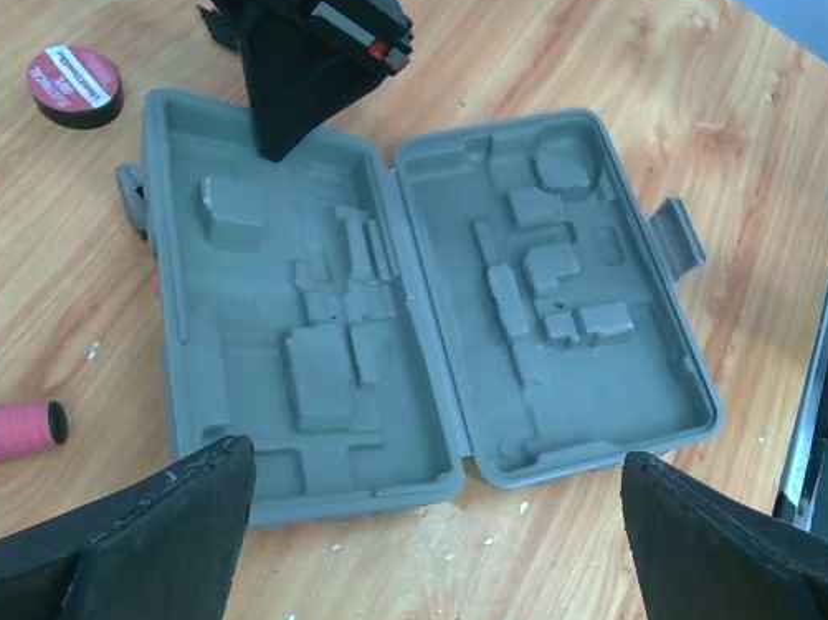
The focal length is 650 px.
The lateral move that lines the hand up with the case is 3.1 cm to the left.
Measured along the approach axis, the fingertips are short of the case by 13.9 cm.
